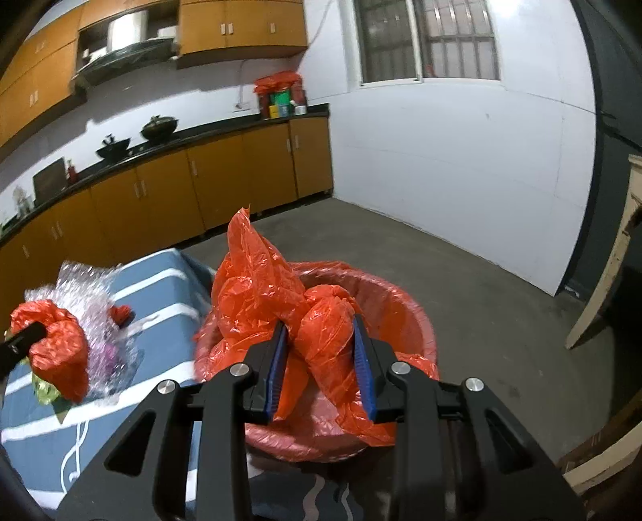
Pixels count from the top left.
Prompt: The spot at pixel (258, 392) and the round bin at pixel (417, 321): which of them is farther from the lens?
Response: the round bin at pixel (417, 321)

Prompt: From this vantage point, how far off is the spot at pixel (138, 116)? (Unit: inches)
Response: approximately 55.1 inches

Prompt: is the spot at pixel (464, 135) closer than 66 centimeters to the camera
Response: no

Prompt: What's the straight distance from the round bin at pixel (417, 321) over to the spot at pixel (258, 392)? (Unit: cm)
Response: approximately 25.1 centimeters

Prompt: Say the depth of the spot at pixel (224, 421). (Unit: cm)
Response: approximately 5.2 centimeters

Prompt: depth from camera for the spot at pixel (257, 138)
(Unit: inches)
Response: approximately 64.2 inches

